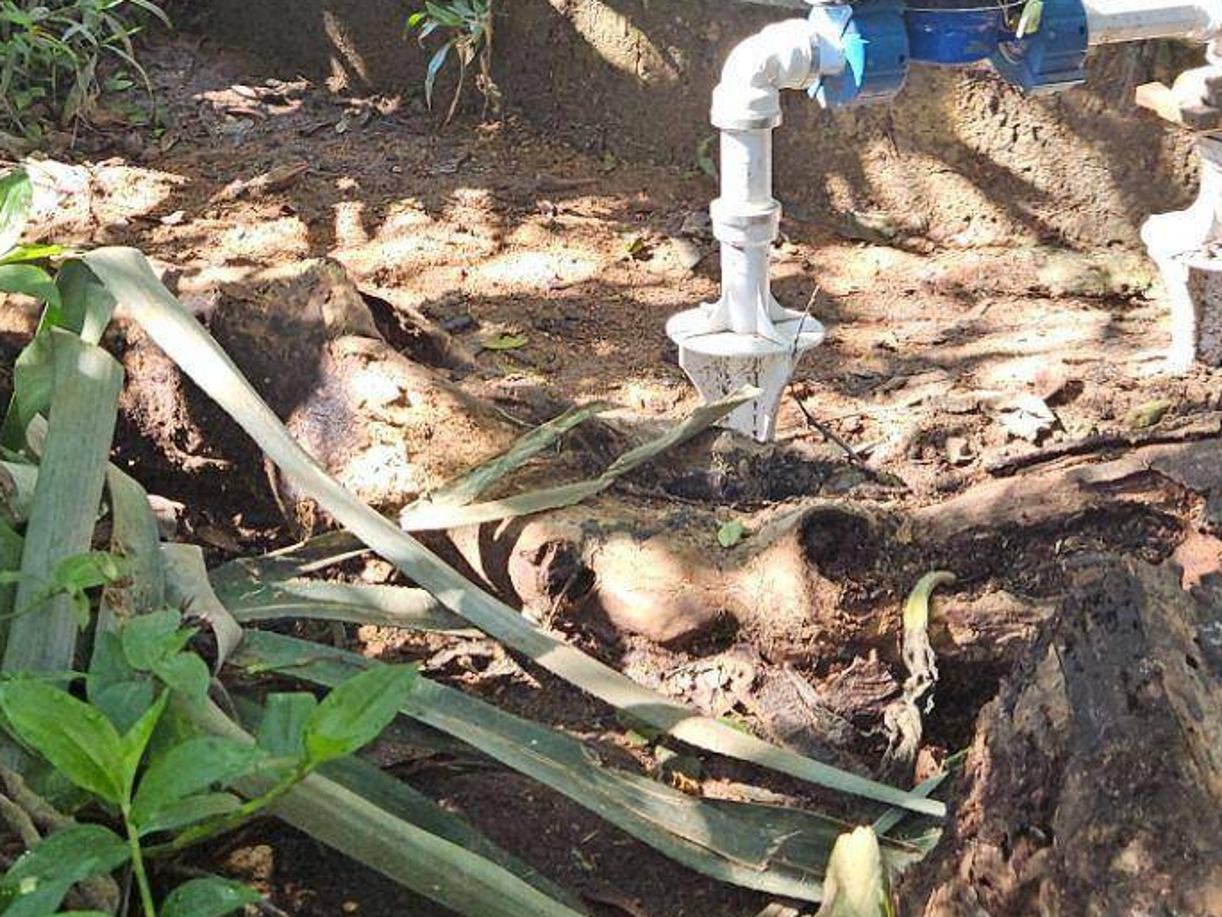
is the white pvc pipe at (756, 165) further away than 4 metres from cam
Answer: Nope.
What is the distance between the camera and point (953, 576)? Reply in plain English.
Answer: The picture puts point (953, 576) at a depth of 1.88 metres.
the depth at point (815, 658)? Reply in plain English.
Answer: Along the camera's viewing axis, point (815, 658) is 1.88 metres out.
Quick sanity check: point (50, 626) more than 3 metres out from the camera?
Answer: Nope.
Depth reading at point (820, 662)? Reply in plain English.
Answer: Point (820, 662) has a depth from the camera of 1.88 metres.
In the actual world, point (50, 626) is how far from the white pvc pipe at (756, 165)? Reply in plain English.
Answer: Taking depth into account, point (50, 626) and the white pvc pipe at (756, 165) are 0.74 metres apart.
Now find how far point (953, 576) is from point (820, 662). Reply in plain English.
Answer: Measured in 3D, the distance from point (820, 662) to point (953, 576) is 0.10 metres.
